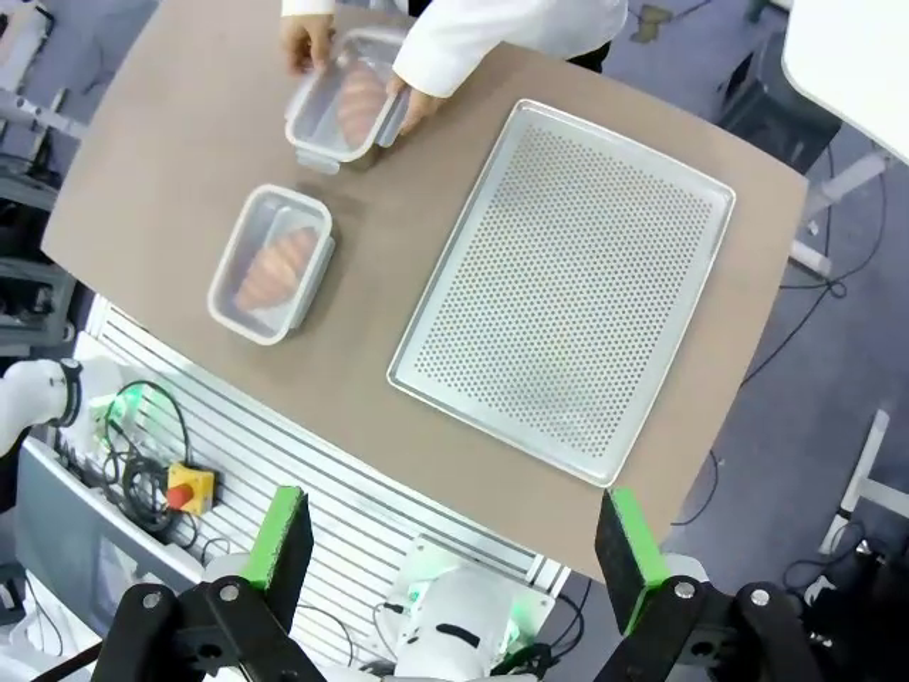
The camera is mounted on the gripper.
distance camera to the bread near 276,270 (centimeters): 63.2
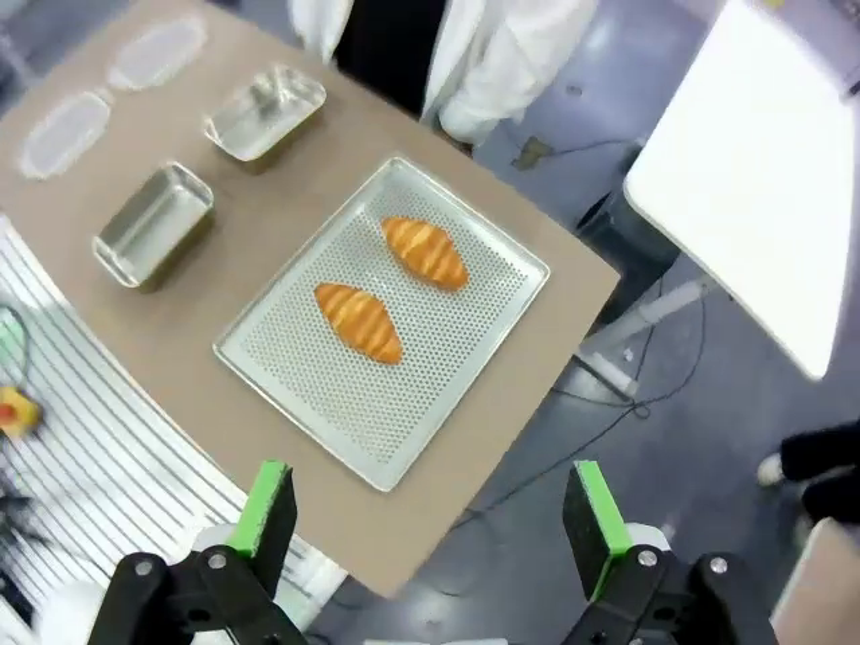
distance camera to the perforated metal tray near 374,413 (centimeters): 63.6
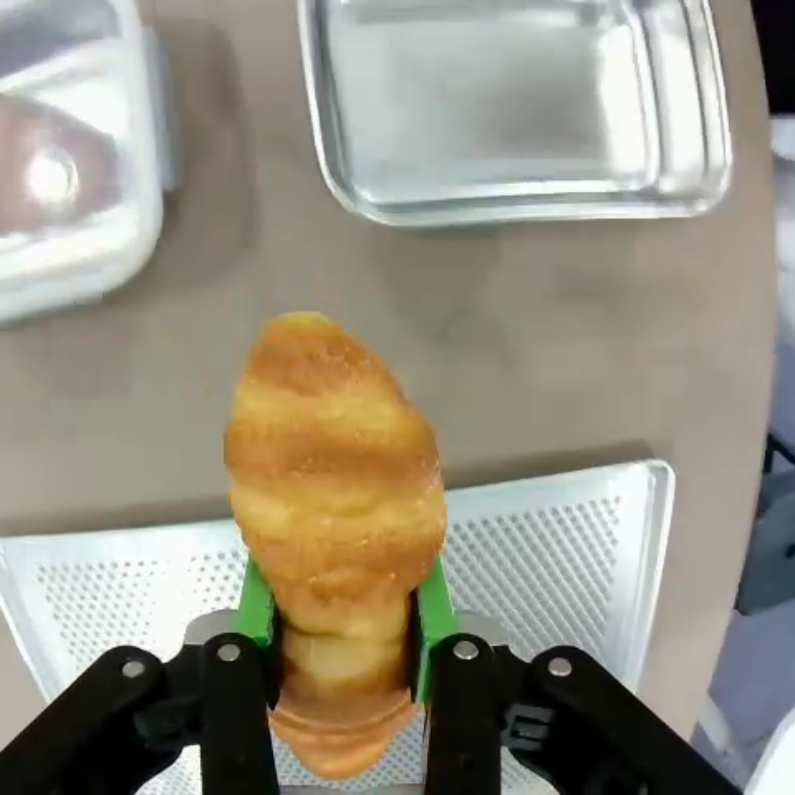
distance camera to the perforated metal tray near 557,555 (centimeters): 33.0
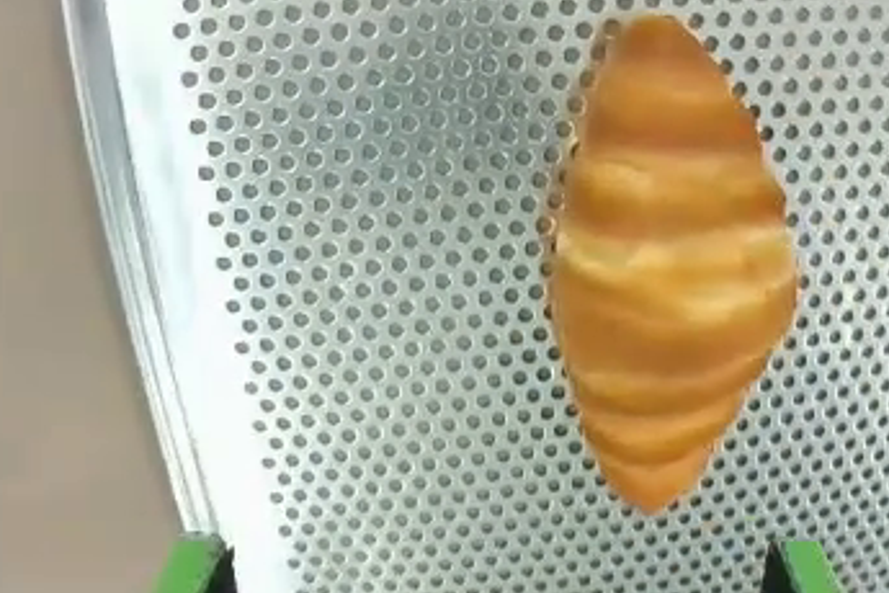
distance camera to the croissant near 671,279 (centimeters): 23.5
